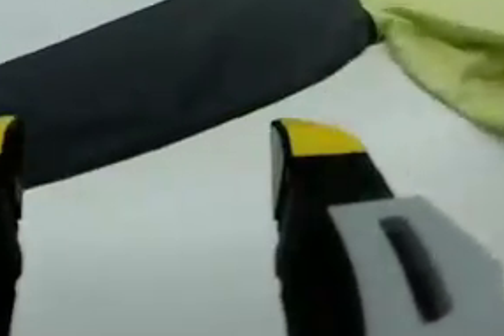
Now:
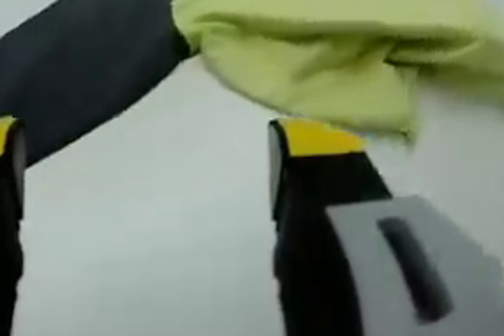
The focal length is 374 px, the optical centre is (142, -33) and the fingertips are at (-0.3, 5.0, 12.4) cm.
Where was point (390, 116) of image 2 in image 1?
out of view
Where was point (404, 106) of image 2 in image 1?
out of view
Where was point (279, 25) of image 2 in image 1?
[452, 28]
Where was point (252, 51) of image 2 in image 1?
[427, 49]
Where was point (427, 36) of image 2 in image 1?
out of view
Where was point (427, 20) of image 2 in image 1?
out of view
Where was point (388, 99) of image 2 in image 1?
out of view
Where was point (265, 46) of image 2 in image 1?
[435, 46]
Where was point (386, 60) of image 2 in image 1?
out of view
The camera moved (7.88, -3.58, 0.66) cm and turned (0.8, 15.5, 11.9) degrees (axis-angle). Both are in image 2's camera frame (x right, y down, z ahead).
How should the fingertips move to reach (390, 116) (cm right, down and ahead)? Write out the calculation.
Match in image 1: out of view, so can't triangulate
Estimated depth ~ 19.0 cm
Right of the camera ~ 16.2 cm
Down from the camera ~ 9.8 cm
Offset = (right, down, depth) - fingertips = (16.2, 9.8, 19.0) - (-0.3, 5.0, 12.4) = (16.5, 4.8, 6.6) cm
Between the fingers? no
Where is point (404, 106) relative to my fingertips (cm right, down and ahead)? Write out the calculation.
Match in image 1: out of view, so can't triangulate
Estimated depth ~ 19.2 cm
Right of the camera ~ 17.6 cm
Down from the camera ~ 9.4 cm
Offset = (right, down, depth) - fingertips = (17.6, 9.4, 19.2) - (-0.3, 5.0, 12.4) = (17.9, 4.4, 6.8) cm
Between the fingers? no
